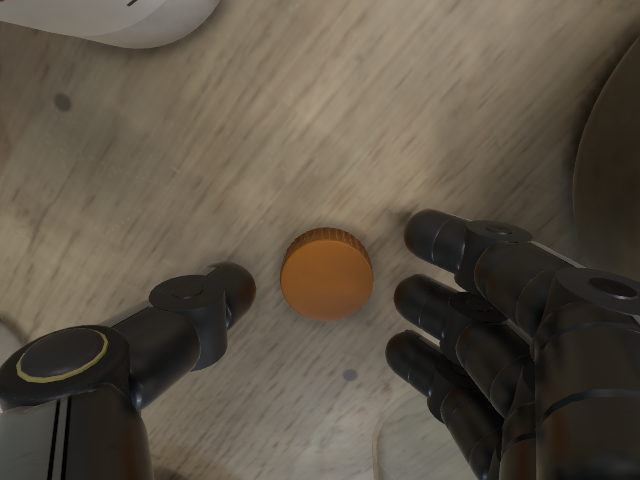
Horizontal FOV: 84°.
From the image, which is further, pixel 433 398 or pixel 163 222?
pixel 163 222

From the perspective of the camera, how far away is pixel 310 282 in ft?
0.540

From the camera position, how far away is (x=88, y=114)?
0.502 ft

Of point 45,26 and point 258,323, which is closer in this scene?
point 45,26

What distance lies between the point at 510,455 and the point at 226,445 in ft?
0.649

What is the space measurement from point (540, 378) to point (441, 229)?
0.226ft

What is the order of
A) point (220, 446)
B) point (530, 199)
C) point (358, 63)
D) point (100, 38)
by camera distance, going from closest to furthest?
1. point (100, 38)
2. point (358, 63)
3. point (530, 199)
4. point (220, 446)

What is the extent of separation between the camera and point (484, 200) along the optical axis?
0.165 m

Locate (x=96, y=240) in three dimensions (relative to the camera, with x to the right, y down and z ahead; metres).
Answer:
(-0.111, 0.000, 0.175)

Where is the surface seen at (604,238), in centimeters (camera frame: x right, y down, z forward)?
(10.5, -0.1, 13.0)

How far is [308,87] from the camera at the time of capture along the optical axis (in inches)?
5.82

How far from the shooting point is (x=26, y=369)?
8.4cm

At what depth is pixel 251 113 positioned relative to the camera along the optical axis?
15.2cm

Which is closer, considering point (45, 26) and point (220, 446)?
point (45, 26)

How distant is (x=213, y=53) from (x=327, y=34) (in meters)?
0.047

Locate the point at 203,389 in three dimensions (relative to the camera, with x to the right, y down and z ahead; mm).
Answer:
(-69, 89, 211)

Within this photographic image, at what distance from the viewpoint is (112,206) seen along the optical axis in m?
0.169

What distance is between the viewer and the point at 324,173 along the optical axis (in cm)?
16.1

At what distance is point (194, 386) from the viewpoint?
0.210 m

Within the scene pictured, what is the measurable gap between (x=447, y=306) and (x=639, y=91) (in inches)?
3.68

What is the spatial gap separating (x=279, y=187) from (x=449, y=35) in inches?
3.67

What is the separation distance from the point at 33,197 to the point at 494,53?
21.5 centimetres

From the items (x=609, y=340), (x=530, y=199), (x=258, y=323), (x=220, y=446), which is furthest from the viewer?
(x=220, y=446)
